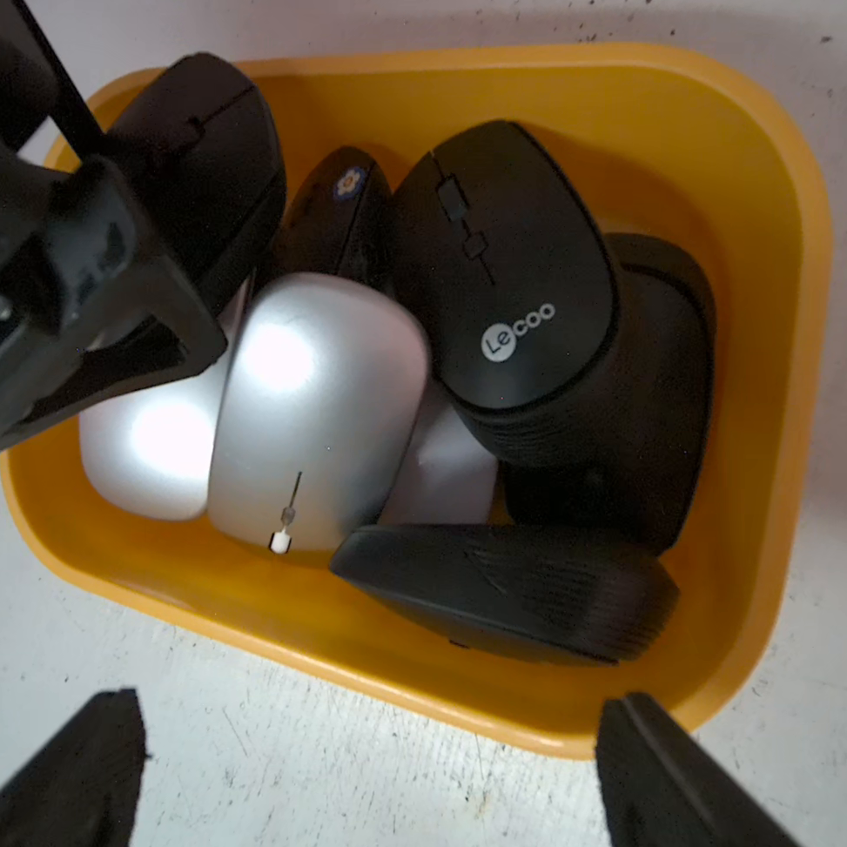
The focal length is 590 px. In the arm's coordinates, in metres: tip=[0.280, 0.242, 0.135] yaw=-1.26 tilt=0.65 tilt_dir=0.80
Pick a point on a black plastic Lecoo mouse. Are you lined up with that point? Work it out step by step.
Black plastic Lecoo mouse: at (517, 281)
Where the gripper would land if it went straight down: (467, 626)
Gap right in the picture ≈ 0.014 m
Gap up in the picture ≈ 0.086 m
Picture right, in the arm's axes = (cos(yaw), sin(yaw)) = (cos(-1.26), sin(-1.26)) = (0.306, -0.952)
Picture up, in the arm's axes = (-sin(yaw), cos(yaw)) = (0.952, 0.306)
Move = gap right · picture right + gap up · picture up = 0.014 · (0.306, -0.952) + 0.086 · (0.952, 0.306) = (0.086, 0.013) m
New position = tip + move = (0.280, 0.242) + (0.086, 0.013) = (0.366, 0.255) m
Distance to move = √(0.086² + 0.013²) = 0.087 m
Lined up (within 0.02 m)? 0.087 ≥ 0.02, so no
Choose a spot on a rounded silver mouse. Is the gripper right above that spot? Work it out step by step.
Rounded silver mouse: at (312, 409)
Where the gripper would land if it went straight down: (467, 626)
Gap right in the picture ≈ -0.046 m
Gap up in the picture ≈ 0.054 m
Picture right, in the arm's axes = (cos(yaw), sin(yaw)) = (cos(-1.26), sin(-1.26)) = (0.306, -0.952)
Picture up, in the arm's axes = (-sin(yaw), cos(yaw)) = (0.952, 0.306)
Move = gap right · picture right + gap up · picture up = -0.046 · (0.306, -0.952) + 0.054 · (0.952, 0.306) = (0.037, 0.060) m
New position = tip + move = (0.280, 0.242) + (0.037, 0.060) = (0.317, 0.302) m
Distance to move = √(0.037² + 0.060²) = 0.070 m
Lined up (within 0.02 m)? 0.070 ≥ 0.02, so no
